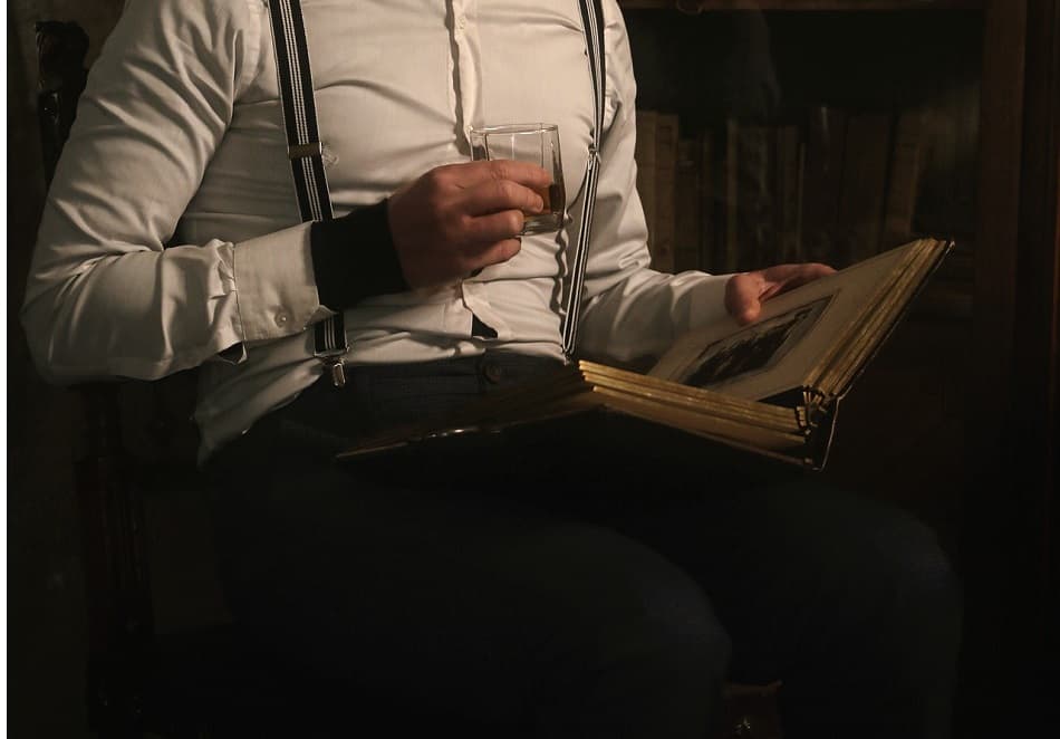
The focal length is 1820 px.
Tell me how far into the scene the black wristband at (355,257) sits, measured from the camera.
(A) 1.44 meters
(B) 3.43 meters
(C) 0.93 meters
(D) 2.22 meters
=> A
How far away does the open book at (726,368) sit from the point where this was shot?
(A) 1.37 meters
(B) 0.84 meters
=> A
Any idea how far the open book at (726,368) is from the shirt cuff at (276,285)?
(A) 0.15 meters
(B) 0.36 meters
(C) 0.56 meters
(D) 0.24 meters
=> B
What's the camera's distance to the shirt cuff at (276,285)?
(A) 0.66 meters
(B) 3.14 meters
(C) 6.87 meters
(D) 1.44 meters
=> D
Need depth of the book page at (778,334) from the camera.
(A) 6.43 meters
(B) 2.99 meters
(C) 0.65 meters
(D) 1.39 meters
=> D
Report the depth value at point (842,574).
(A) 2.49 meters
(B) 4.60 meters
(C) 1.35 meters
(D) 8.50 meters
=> C
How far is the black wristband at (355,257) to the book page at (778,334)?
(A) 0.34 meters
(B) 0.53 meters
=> A
